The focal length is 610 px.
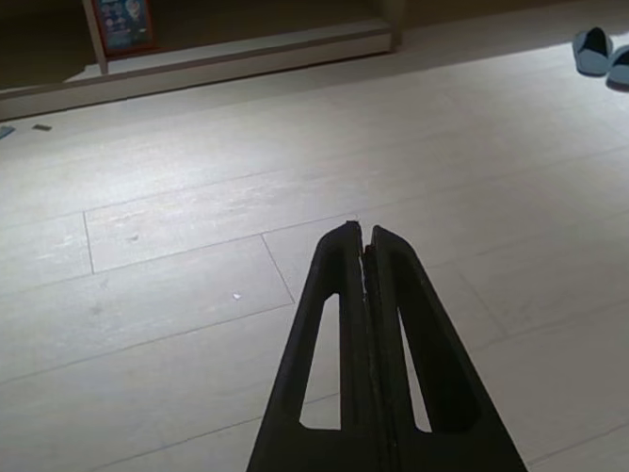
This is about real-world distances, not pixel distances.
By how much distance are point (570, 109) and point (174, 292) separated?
1.10m

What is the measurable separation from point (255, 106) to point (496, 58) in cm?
72.3

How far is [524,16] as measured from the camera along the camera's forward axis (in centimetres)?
201.5

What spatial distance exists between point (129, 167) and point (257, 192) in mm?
308

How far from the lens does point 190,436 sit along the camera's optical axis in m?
0.84

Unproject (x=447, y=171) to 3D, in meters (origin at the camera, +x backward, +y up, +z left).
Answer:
(-1.346, 0.139, -0.290)

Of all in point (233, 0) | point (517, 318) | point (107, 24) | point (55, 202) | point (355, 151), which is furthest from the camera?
point (233, 0)

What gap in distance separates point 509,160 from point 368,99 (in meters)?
0.42

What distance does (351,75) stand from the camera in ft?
5.59

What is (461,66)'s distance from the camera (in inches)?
68.79

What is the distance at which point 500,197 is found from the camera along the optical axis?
1.27 meters

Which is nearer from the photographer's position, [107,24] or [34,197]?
[34,197]

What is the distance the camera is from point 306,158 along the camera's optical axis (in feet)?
4.55

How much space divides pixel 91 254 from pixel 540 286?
0.82m

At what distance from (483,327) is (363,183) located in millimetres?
447

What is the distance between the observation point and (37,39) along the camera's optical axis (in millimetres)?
1713

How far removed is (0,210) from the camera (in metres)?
1.25

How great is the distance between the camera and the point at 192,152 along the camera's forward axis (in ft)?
4.63

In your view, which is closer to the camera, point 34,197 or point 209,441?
point 209,441

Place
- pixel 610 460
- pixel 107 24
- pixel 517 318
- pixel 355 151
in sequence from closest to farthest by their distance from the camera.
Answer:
pixel 610 460
pixel 517 318
pixel 355 151
pixel 107 24

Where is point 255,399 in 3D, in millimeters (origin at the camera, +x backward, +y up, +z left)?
(-877, -239, 86)

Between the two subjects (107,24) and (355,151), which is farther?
(107,24)

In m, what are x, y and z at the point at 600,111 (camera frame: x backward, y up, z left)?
(-1.548, 0.311, -0.716)
